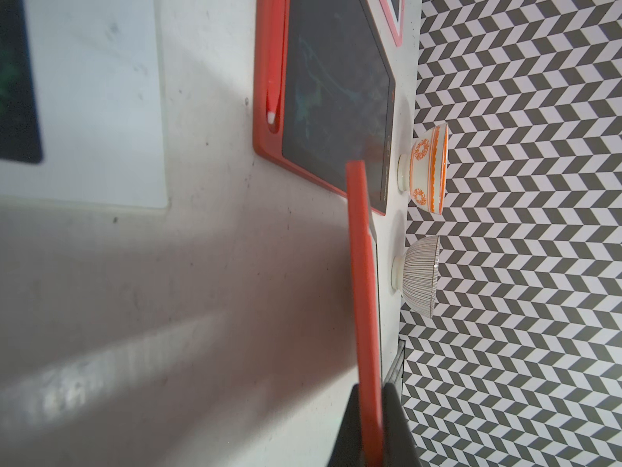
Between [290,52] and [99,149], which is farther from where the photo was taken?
[290,52]

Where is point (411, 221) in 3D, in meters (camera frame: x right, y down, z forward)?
(0.229, -0.024, 0.604)

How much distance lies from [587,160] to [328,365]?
0.641 meters

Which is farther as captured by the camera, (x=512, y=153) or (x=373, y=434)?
(x=512, y=153)

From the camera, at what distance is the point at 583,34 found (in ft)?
1.536

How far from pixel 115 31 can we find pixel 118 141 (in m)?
0.025

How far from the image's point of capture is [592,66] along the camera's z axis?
0.465 meters

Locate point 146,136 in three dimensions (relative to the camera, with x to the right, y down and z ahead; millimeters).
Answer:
(-47, -26, 73)

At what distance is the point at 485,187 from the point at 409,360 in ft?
1.323

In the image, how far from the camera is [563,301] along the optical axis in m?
0.501

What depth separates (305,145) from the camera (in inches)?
5.66

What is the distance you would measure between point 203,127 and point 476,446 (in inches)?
31.68

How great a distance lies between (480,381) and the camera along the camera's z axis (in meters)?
0.573

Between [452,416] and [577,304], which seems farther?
[452,416]

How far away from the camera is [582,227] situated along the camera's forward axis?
481 millimetres

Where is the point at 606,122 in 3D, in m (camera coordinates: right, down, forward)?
(0.502, -0.178, 0.460)

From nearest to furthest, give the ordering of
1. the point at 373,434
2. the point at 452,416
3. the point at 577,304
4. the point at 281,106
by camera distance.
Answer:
1. the point at 373,434
2. the point at 281,106
3. the point at 577,304
4. the point at 452,416

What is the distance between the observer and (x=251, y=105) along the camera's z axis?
0.113 meters

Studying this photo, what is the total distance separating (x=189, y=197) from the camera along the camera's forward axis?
0.087m

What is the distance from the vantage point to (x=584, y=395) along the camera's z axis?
494 millimetres

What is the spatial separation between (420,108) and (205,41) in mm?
605

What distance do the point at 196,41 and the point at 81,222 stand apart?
2.56 inches

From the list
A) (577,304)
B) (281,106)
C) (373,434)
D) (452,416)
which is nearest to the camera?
(373,434)
